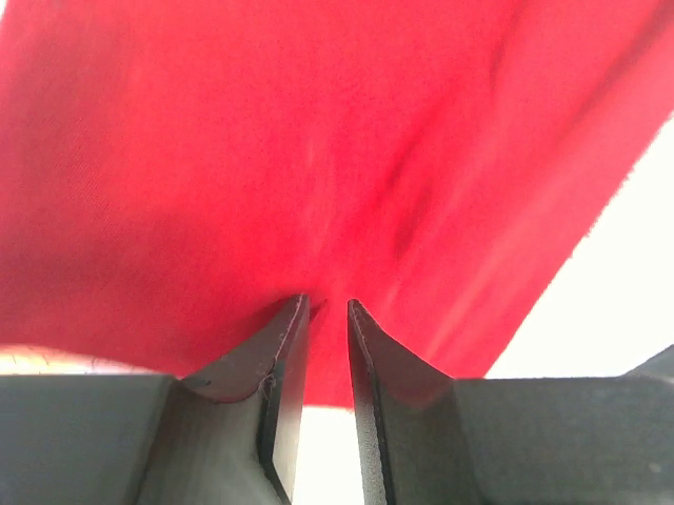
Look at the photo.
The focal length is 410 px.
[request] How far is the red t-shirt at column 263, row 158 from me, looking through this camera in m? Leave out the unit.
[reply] 0.117
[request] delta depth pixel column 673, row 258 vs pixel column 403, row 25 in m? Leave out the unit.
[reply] 0.142
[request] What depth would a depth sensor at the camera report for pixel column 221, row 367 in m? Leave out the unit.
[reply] 0.083
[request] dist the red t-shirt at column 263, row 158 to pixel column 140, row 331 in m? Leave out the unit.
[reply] 0.067
